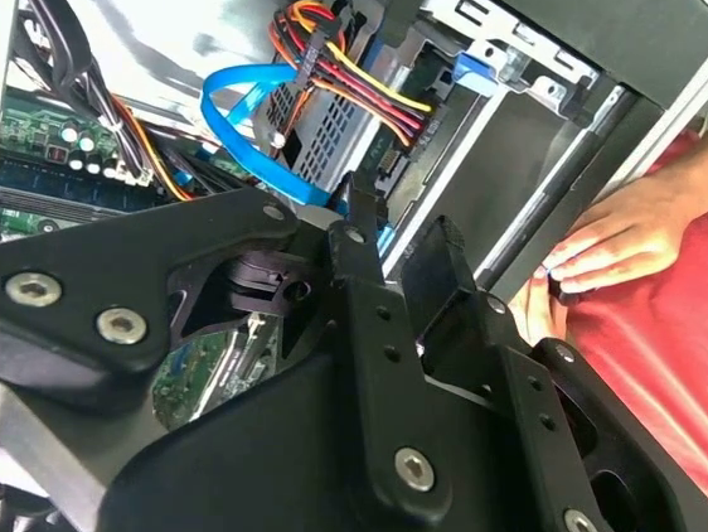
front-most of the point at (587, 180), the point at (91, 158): The point at (587, 180).
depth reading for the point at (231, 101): 31.2 cm.
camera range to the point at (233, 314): 10.9 cm.
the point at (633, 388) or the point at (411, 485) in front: The point at (411, 485).
